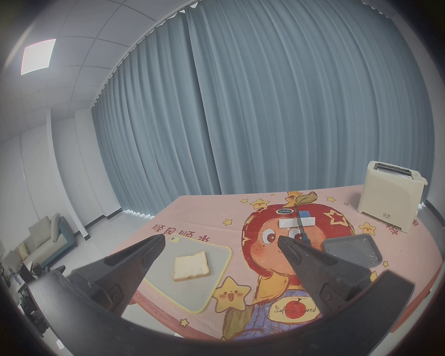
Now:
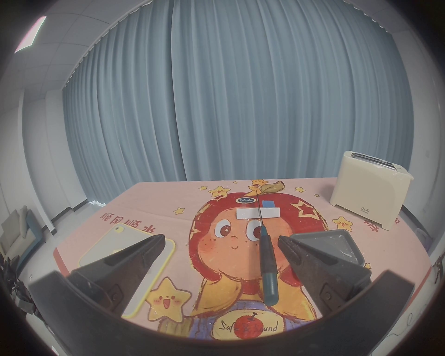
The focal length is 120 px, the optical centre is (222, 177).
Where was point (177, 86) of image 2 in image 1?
[207, 105]
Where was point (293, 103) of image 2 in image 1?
[317, 111]
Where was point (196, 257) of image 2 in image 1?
[250, 259]
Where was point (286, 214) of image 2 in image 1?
[320, 223]
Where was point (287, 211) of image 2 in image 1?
[320, 219]
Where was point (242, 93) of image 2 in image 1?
[269, 107]
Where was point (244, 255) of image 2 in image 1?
hidden
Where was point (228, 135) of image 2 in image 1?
[259, 148]
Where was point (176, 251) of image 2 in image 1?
[233, 255]
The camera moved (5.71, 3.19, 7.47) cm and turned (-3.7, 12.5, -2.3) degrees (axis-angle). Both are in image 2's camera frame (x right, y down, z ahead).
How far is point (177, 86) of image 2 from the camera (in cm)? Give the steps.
Match in image 1: (207, 105)
Lens distortion: too large to triangulate
Estimated depth ≈ 80.3 cm
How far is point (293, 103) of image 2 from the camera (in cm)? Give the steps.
Match in image 1: (317, 111)
Lens distortion: too large to triangulate
Estimated depth ≈ 76.1 cm
